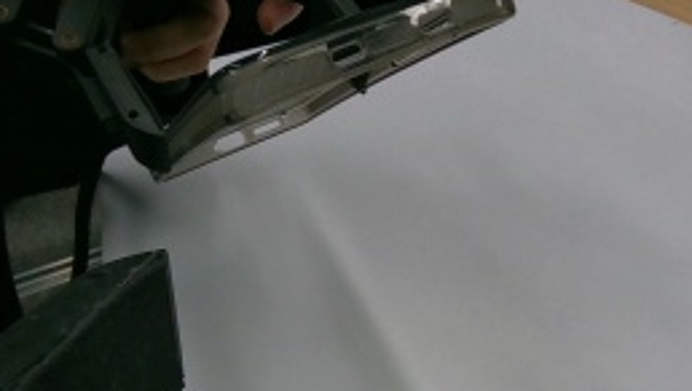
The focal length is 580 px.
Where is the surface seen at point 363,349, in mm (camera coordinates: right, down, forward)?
(9, 72, 267)

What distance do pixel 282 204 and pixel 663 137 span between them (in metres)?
0.250

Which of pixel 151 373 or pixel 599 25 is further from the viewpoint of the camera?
pixel 599 25

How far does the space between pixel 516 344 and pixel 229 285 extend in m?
0.156

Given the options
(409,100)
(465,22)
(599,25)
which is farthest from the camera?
(599,25)

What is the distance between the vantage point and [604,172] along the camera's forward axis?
344mm

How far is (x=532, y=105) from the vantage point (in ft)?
1.397

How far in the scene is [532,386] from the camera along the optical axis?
0.764 feet

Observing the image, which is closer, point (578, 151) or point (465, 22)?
point (465, 22)

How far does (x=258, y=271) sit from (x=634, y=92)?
300mm

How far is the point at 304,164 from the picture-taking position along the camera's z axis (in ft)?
1.343

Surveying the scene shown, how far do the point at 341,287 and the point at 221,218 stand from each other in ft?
0.355

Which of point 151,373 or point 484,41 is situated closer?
point 151,373

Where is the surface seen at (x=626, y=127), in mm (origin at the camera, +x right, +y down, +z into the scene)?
(190, -47, 380)

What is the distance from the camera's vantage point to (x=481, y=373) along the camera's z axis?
0.244 m

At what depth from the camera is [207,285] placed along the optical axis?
323mm

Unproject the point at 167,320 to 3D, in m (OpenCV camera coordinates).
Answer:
(-0.027, 0.019, 0.089)

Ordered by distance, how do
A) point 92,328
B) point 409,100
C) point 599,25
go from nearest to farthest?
point 92,328
point 409,100
point 599,25

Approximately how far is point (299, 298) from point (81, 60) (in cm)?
15.5

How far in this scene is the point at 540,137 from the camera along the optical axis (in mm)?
388

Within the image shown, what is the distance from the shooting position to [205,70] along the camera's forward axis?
30.1cm

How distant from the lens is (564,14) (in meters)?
0.563
